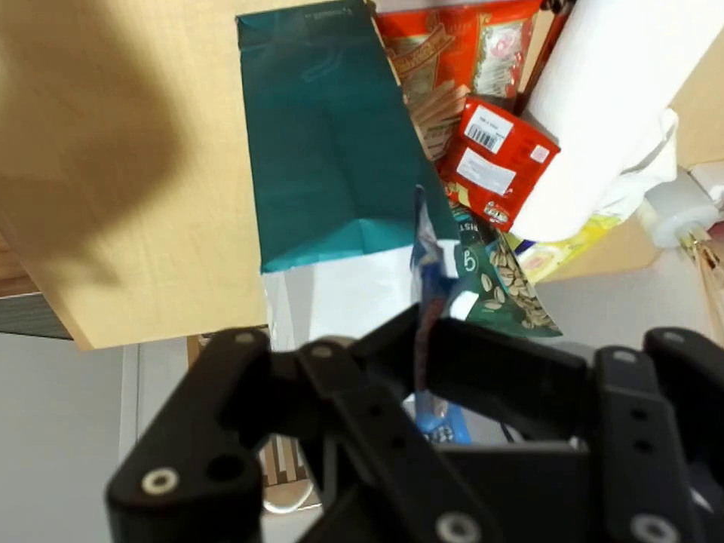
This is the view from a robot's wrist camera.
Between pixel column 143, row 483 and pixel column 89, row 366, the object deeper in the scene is pixel column 89, row 366.
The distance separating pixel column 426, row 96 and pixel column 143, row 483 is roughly 0.507 metres.
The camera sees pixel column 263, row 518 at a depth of 0.090 metres.
